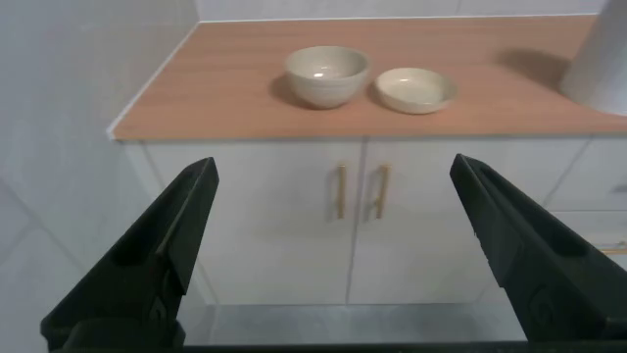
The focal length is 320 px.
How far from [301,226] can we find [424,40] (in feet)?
1.763

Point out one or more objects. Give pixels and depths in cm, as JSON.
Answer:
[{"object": "grey floor", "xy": [342, 322], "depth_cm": 99.3}]

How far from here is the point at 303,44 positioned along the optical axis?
75.4 centimetres

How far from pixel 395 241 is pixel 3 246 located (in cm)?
65.1

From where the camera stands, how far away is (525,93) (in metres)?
0.582

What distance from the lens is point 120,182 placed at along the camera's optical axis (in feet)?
1.731

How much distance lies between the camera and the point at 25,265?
14.25 inches

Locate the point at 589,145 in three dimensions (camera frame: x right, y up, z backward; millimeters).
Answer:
(482, 58, -547)

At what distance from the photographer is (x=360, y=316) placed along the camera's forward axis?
1.000 m

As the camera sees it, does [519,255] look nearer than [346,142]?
Yes

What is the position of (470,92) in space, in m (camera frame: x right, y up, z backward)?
(0.292, 0.160, -0.583)

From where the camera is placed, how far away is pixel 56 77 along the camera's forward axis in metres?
0.404

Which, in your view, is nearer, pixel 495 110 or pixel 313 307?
pixel 495 110

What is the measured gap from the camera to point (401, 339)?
95.4 cm

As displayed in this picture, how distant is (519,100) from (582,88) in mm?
94

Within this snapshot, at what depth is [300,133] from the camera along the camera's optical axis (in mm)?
493

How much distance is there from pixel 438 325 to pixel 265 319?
0.541m

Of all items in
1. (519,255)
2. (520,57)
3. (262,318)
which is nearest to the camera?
(519,255)
